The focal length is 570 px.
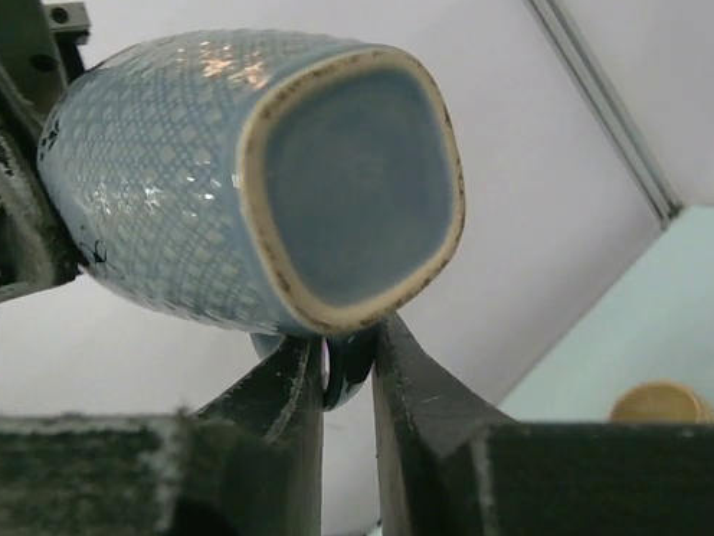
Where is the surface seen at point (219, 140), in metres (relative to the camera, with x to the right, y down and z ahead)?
(-0.021, -0.019, 0.084)

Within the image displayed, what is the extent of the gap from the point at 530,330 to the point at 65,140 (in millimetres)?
817

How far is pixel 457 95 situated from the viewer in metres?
0.757

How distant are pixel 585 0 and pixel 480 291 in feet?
1.360

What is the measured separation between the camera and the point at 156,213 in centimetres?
9.5

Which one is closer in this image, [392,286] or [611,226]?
[392,286]

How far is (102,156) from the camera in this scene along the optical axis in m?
0.105

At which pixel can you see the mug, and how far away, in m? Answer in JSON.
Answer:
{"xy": [349, 179], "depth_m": 0.093}

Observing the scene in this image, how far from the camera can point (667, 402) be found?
20.99 inches

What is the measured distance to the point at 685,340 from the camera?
25.84 inches

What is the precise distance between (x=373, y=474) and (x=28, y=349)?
1.587 ft

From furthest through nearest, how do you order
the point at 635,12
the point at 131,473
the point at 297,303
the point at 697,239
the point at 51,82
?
the point at 697,239 → the point at 635,12 → the point at 51,82 → the point at 297,303 → the point at 131,473

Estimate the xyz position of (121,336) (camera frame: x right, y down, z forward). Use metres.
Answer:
(-0.284, 0.082, 0.679)

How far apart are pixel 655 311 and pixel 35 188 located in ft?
2.470

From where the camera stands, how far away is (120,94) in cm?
10.4

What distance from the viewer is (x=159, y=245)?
0.096m

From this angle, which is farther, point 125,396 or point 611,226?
point 611,226

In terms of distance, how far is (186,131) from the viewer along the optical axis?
0.292 ft
